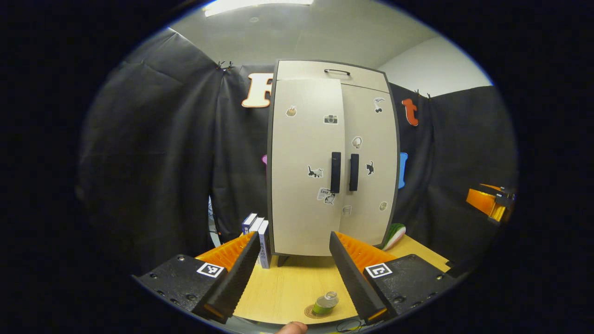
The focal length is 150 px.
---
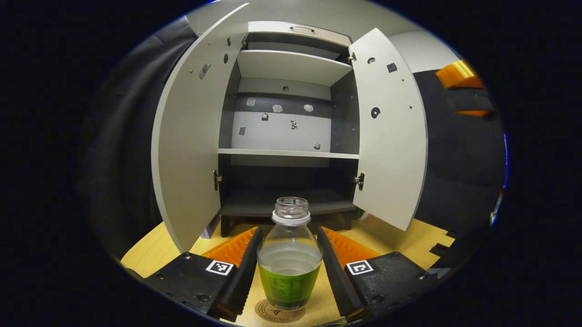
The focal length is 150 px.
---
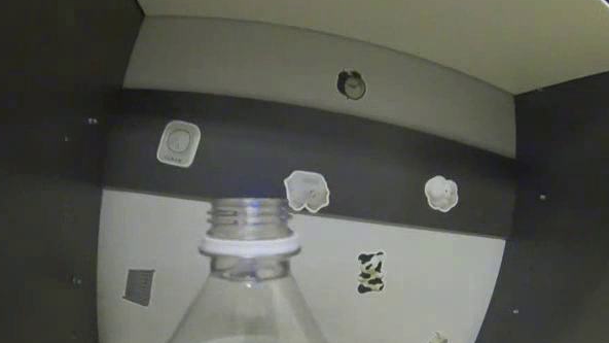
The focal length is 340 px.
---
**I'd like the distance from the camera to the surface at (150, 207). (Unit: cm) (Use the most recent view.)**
28.5 cm

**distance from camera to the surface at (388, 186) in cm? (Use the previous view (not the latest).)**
32.6 cm

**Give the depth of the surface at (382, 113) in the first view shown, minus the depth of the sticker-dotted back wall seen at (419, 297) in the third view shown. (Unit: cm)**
12.2 cm

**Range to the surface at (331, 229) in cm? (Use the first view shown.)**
48.3 cm

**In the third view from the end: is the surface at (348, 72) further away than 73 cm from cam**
No

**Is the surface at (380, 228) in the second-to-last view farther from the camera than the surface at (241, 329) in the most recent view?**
Yes

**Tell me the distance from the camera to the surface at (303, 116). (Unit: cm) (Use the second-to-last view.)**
67.3 cm

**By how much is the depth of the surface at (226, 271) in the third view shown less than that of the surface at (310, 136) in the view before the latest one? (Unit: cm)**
59.2 cm

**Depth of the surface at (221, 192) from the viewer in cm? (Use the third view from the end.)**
77.8 cm

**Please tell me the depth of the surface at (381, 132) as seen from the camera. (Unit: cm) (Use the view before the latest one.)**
34.9 cm

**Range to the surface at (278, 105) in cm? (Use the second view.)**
64.2 cm

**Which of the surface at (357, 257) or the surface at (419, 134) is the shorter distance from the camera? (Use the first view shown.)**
The surface at (357, 257)

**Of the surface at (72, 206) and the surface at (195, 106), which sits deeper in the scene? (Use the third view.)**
The surface at (195, 106)

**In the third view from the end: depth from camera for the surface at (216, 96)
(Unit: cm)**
71.7 cm

